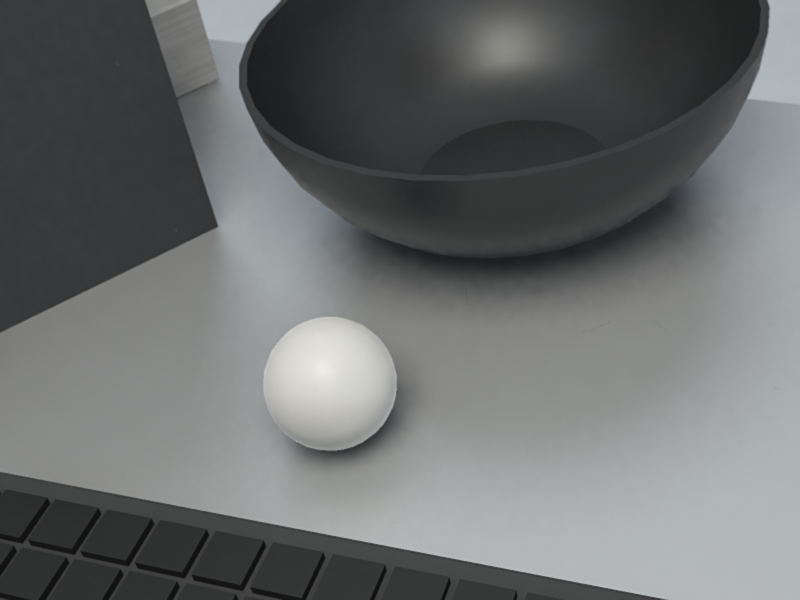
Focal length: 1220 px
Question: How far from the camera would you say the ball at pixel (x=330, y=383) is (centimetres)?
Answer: The ball at pixel (x=330, y=383) sits about 37.1 cm away.

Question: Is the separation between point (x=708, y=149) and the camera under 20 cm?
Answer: no

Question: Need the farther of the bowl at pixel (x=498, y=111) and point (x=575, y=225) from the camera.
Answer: Looks like the bowl at pixel (x=498, y=111).

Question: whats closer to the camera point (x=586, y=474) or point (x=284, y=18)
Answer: Point (x=586, y=474), by the look of it.

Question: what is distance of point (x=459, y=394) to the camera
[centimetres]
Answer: 41.0 cm.

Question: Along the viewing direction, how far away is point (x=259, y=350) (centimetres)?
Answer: Estimated at 44.3 cm.

